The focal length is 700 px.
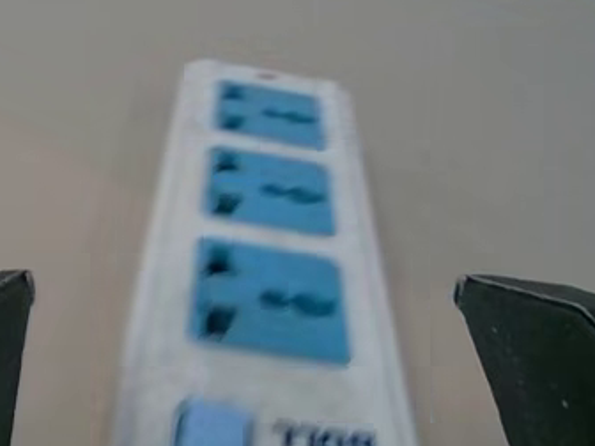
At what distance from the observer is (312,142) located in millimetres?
216

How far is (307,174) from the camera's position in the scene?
0.660 ft

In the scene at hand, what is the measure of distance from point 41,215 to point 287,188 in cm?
7.1

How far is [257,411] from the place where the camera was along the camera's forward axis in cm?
13.3

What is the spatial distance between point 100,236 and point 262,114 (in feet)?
0.214

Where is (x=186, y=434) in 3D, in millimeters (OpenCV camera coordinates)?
(-20, 38, 124)

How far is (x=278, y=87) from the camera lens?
23.9cm

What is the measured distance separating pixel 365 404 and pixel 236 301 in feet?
0.114

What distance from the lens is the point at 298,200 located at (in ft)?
0.625

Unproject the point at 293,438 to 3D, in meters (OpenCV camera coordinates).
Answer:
(-0.001, 0.040, 0.131)

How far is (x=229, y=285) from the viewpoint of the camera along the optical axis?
0.158 meters

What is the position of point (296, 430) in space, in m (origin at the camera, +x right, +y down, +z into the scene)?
(0.000, 0.039, 0.133)

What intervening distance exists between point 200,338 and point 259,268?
2.8 cm

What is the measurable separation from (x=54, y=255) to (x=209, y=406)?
0.252 feet

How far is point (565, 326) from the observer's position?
84 millimetres

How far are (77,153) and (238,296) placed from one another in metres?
0.094

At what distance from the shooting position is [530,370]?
0.091 metres

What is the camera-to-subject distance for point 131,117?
24.1 cm
